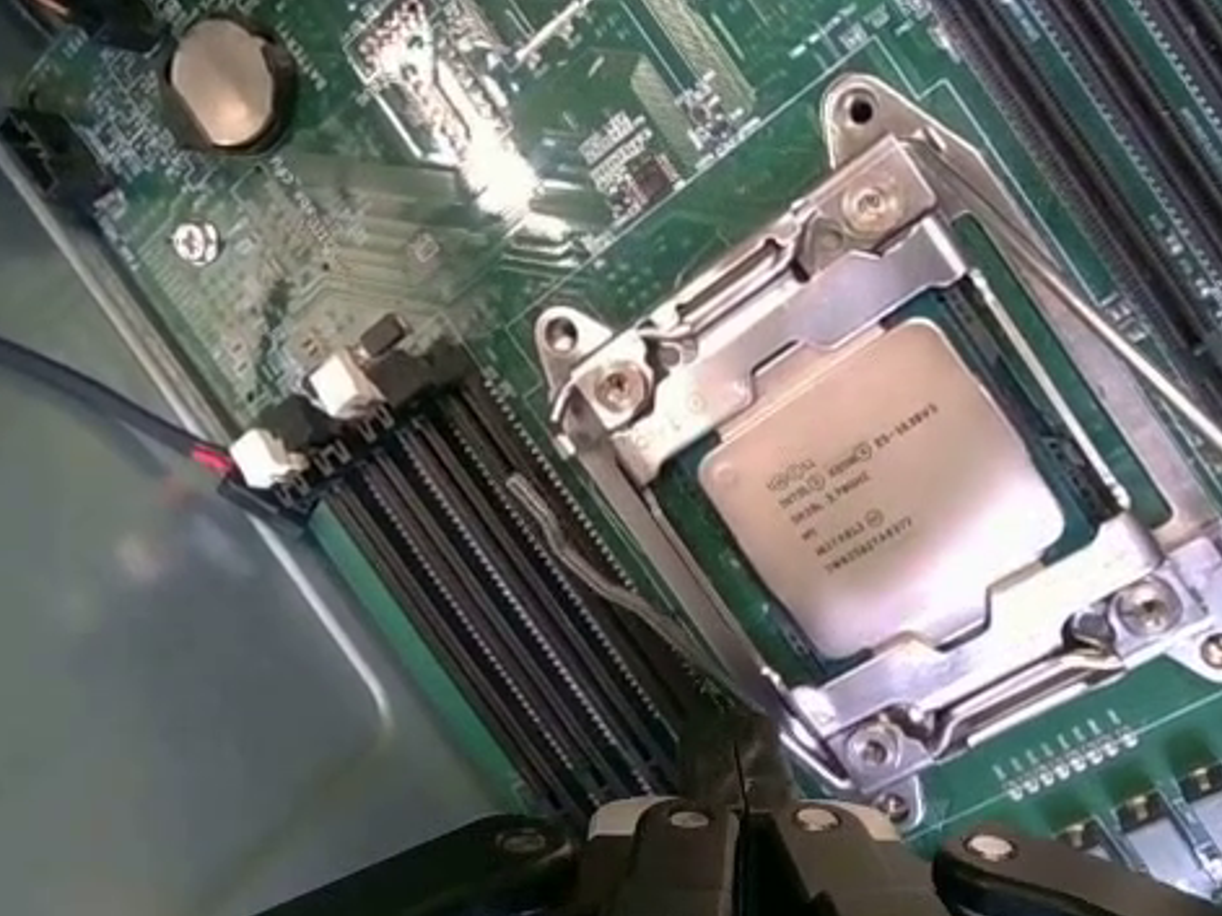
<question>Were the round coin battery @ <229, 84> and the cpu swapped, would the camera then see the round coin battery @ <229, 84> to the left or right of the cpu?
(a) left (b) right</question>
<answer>(b)</answer>
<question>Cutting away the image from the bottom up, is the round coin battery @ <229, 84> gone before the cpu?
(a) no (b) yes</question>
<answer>(a)</answer>
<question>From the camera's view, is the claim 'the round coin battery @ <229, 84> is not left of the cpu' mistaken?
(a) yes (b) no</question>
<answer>(a)</answer>
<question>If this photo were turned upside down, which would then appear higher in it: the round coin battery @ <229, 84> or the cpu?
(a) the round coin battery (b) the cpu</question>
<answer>(b)</answer>
